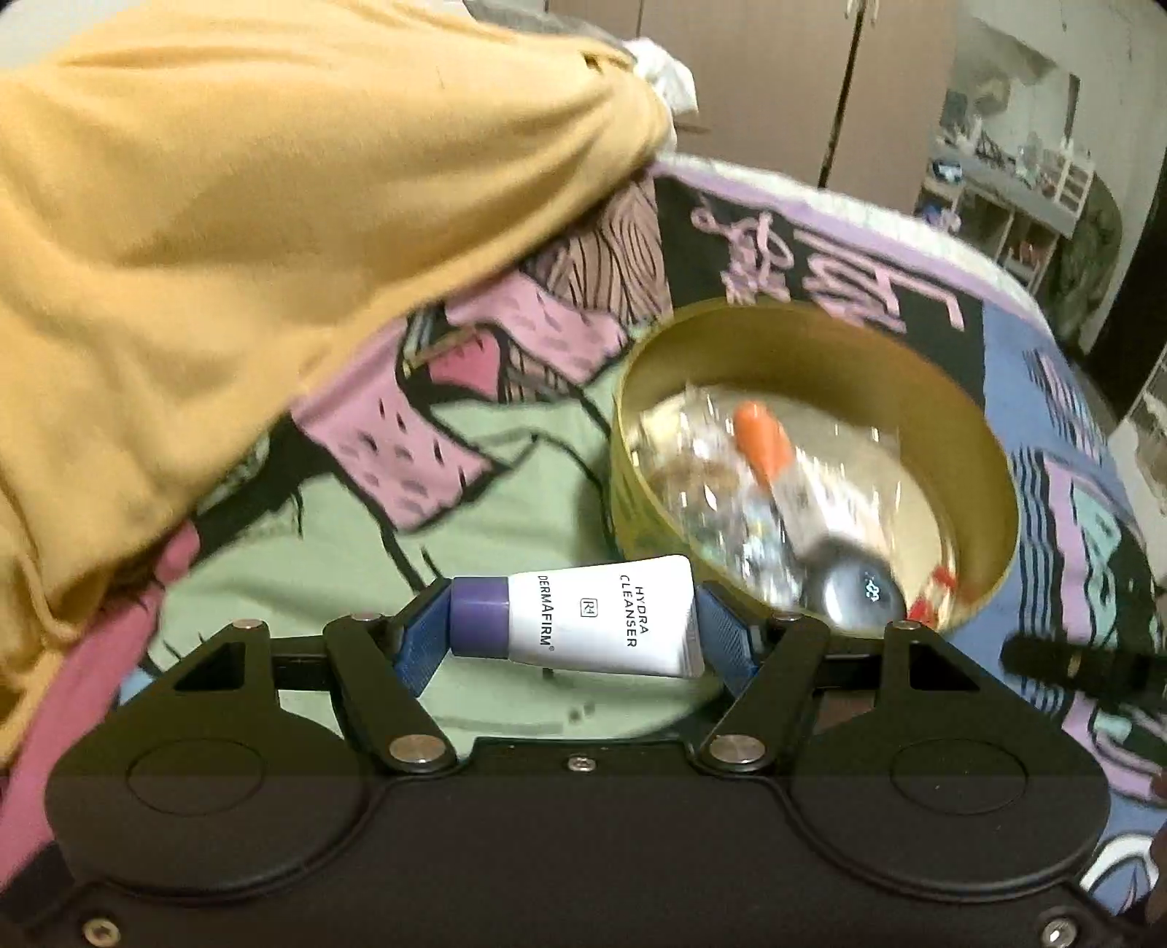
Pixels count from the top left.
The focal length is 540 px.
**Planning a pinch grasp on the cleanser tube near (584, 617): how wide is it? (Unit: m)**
I'd estimate 0.027 metres.

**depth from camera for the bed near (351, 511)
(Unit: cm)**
Close to 32.3 centimetres.

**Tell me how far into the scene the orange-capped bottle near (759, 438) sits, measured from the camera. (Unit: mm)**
It's roughly 356 millimetres from the lens.

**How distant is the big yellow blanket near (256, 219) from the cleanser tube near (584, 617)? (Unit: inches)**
Roughly 13.8 inches.

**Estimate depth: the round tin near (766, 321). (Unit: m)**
About 0.405 metres from the camera.

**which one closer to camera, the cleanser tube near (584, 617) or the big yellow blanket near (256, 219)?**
That would be the cleanser tube.

